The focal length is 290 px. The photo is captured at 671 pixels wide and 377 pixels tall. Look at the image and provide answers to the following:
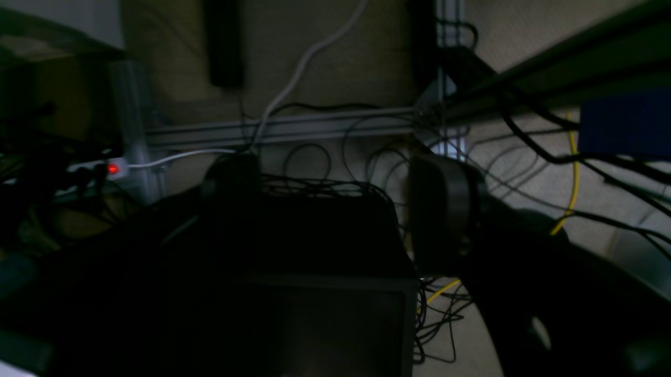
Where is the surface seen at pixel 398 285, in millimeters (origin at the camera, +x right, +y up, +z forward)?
(61, -101, 305)

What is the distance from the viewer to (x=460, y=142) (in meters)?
0.695

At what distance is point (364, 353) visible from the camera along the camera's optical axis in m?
0.321

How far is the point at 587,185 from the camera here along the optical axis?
0.770 meters

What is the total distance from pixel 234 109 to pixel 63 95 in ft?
1.531

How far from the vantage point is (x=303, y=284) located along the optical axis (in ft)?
1.025

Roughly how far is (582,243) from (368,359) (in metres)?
0.814

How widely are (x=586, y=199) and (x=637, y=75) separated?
757 mm

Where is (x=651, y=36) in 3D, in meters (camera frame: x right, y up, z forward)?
(0.198, 0.098, 0.176)

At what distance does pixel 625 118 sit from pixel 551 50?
0.104m

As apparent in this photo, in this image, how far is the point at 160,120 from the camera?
0.787 meters

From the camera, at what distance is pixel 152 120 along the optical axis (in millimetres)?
776

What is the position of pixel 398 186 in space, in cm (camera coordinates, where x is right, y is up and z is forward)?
(15.9, 1.4, 78.4)

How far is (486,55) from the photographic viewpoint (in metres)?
0.716

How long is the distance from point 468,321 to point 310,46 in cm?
87.7

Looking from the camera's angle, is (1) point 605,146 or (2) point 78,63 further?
(2) point 78,63

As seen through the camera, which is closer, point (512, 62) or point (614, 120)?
point (614, 120)

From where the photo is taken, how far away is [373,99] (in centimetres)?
74.5

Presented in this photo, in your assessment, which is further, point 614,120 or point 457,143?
point 457,143

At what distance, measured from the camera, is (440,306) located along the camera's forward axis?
778mm

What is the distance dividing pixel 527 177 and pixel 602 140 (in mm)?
617
